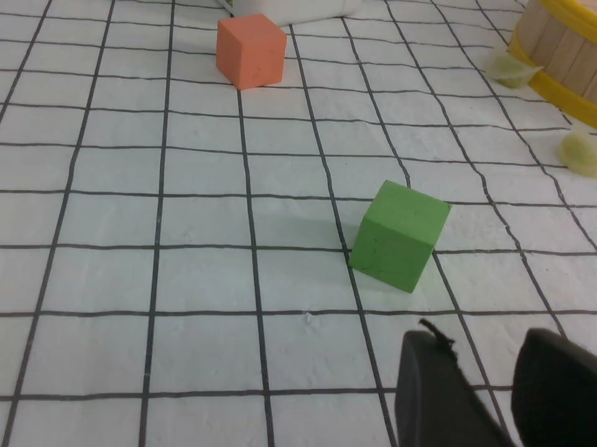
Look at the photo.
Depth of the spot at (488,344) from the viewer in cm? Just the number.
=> 26.3
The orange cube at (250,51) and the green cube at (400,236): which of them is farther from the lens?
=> orange cube
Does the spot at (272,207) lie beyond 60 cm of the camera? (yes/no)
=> No
